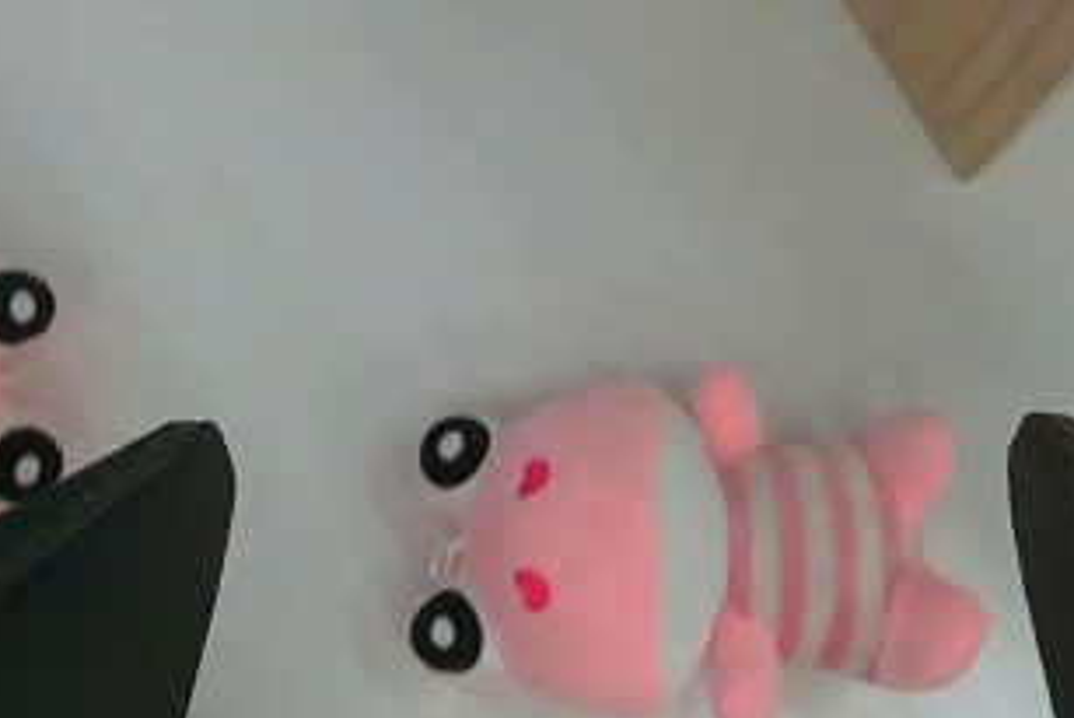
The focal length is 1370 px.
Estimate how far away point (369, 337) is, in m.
0.554
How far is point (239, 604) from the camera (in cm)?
51.2
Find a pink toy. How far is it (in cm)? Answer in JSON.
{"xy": [638, 555], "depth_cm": 45.6}
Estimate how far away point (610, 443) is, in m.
0.476
